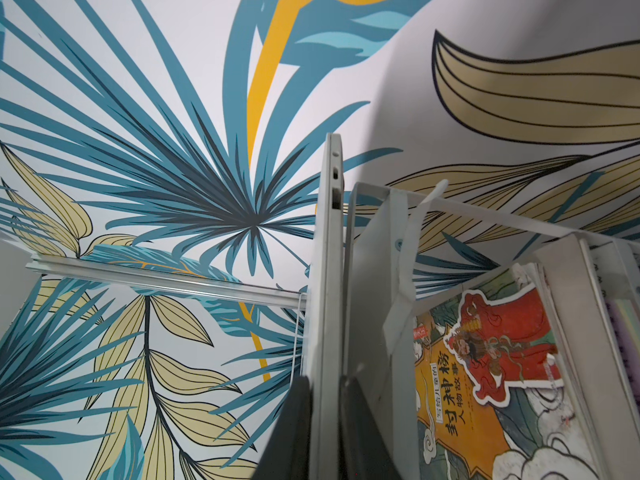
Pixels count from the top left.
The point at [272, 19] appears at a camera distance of 6.8 in.
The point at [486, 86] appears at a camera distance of 7.5 in.
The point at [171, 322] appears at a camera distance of 24.2 in.
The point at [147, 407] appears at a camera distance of 21.5 in.
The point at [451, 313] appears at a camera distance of 11.5 in.
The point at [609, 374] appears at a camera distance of 6.1 in.
